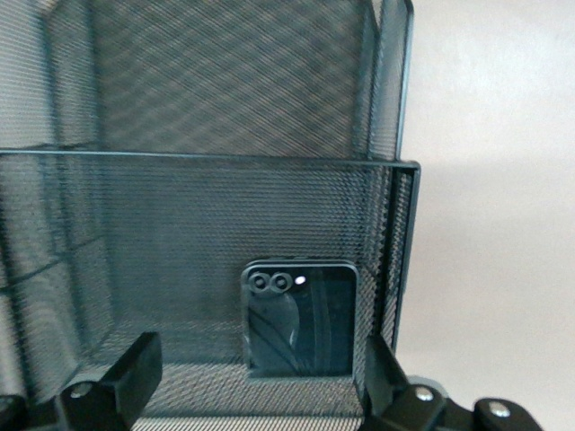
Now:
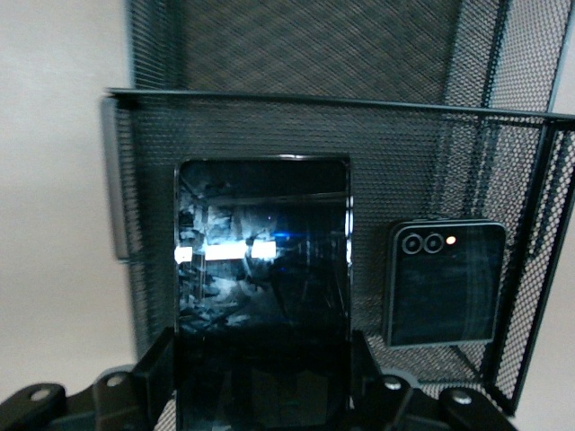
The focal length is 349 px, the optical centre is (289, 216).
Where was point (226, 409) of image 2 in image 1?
out of view
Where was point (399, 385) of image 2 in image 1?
on the gripper
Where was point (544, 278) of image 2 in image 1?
[395, 319]
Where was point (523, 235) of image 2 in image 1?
[383, 274]
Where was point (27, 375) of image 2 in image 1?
out of view
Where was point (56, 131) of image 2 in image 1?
out of view
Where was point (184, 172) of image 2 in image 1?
moved
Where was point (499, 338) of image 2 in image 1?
hidden
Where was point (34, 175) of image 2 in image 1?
out of view
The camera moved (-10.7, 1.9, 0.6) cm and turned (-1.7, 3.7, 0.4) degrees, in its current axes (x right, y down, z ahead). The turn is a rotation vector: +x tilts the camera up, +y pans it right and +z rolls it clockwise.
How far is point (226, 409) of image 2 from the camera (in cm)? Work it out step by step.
In image 1: out of view, so can't triangulate
Depth ≈ 14.0 cm
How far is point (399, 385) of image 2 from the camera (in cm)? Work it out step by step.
In image 1: it moves with the camera, so can't triangulate
Depth ≈ 10.8 cm
